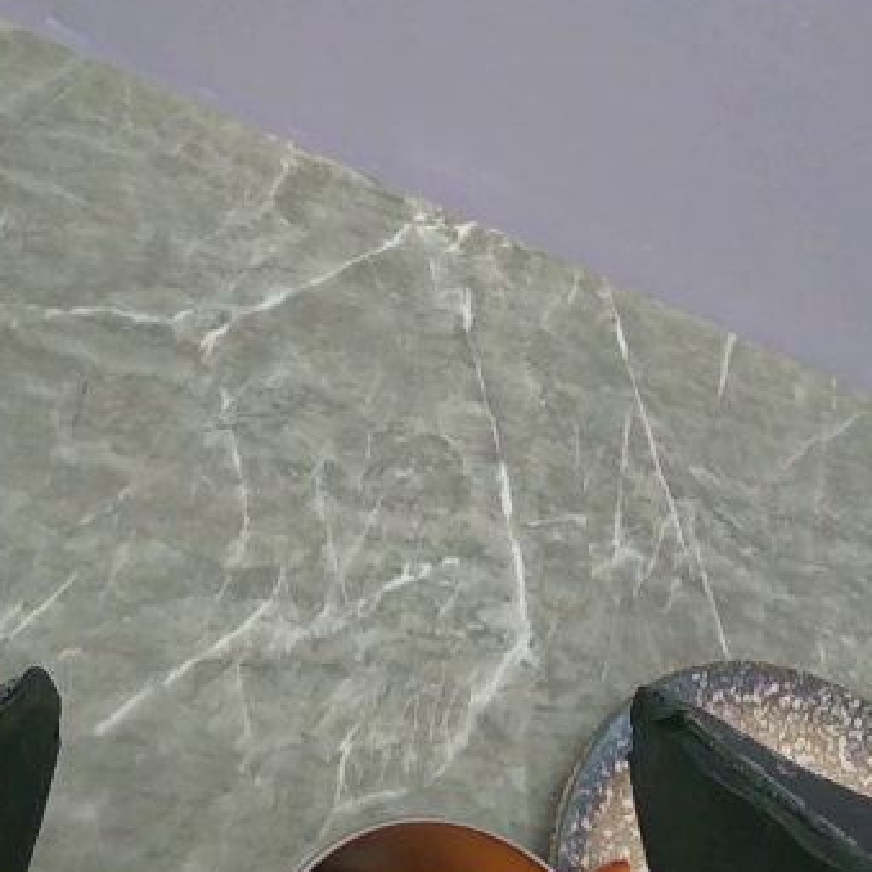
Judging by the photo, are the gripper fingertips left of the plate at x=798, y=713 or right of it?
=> Left
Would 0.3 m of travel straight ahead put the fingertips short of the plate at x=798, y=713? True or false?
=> False
